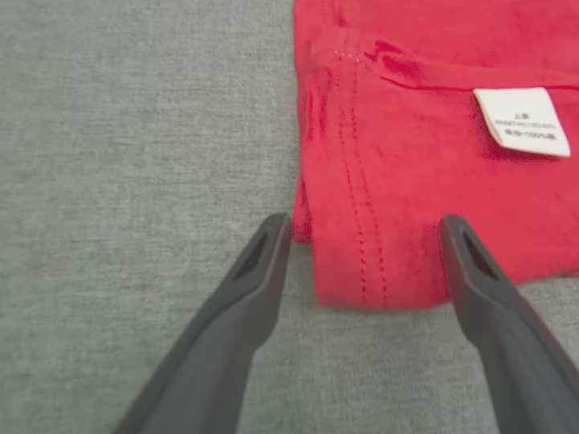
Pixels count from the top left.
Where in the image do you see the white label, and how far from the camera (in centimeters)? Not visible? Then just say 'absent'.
(523,121), 12.2 centimetres
